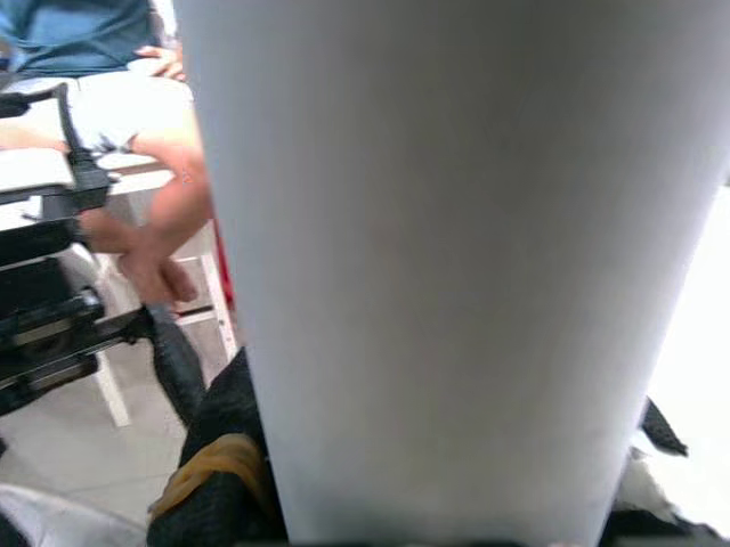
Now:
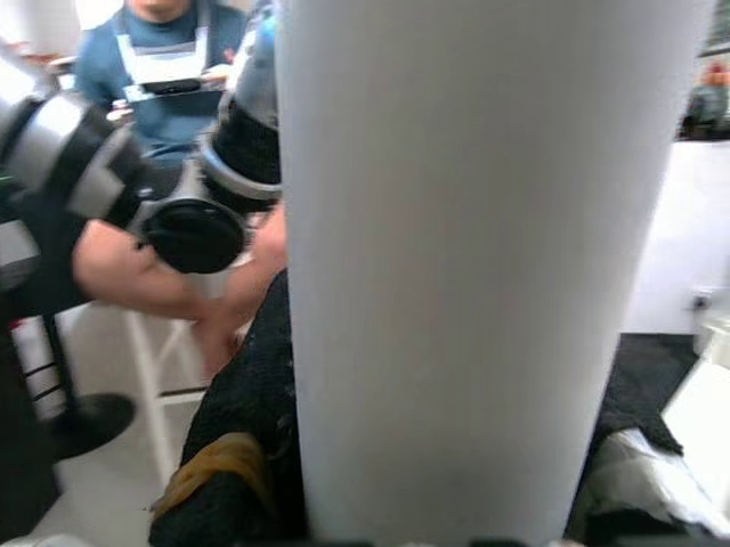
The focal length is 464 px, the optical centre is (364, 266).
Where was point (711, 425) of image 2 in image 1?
[714, 268]
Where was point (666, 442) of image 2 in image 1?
on the gripper
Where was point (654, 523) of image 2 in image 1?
on the gripper
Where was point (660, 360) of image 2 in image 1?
hidden
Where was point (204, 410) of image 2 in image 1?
on the gripper
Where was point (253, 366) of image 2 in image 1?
on the gripper
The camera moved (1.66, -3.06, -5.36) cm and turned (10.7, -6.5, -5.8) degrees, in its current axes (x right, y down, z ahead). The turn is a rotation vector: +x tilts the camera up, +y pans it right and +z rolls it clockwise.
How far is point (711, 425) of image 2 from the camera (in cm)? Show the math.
Same point in image 1: (714, 268)
Lens distortion: small
With the camera's turn undone = (714, 268) rotated by (-10.7, 6.5, 5.8) degrees = (809, 404)
Parallax in x = 809 − 711 = 98 px
Pixels from centre = 809 − 364 = 445 px
Depth = (focal length × move right − pixels from centre × move ahead) / parallax = (464 × 1.66 − 445 × (-5.36)) / 98 = (770.24 − (-2385.2)) / 98 = 3155.44 / 98 = 32.2 cm
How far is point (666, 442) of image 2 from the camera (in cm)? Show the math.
Same point in image 1: it moves with the camera, so can't triangulate
Estimated depth ≈ 6.7 cm
